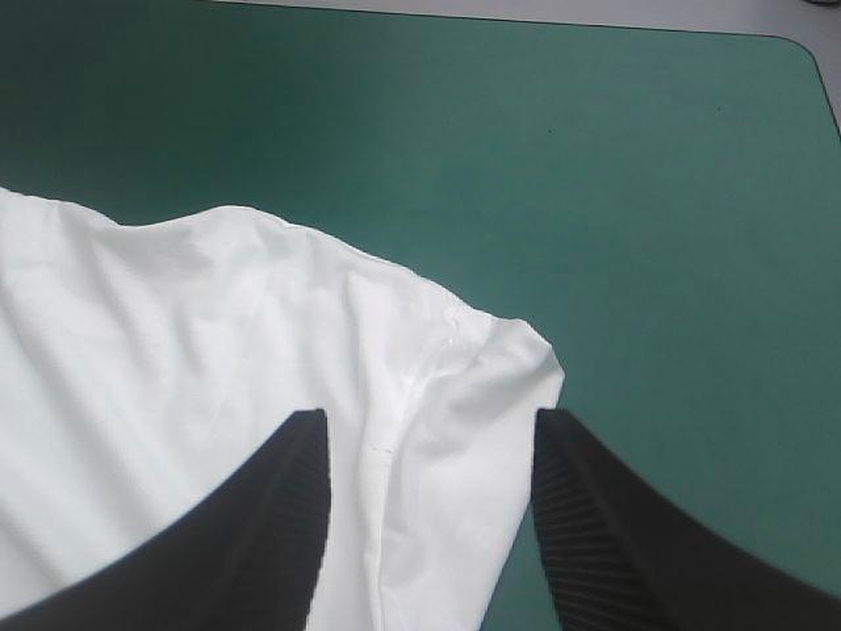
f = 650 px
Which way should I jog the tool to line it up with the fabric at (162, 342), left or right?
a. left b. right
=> a. left
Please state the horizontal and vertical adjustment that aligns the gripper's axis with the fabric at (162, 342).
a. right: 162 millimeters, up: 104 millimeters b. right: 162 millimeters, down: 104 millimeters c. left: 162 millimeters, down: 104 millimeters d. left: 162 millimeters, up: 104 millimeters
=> c. left: 162 millimeters, down: 104 millimeters
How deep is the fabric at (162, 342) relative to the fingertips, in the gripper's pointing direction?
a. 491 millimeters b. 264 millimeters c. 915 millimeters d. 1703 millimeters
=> b. 264 millimeters
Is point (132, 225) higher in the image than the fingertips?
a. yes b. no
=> a. yes
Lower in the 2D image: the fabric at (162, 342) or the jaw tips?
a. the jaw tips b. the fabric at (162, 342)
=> a. the jaw tips
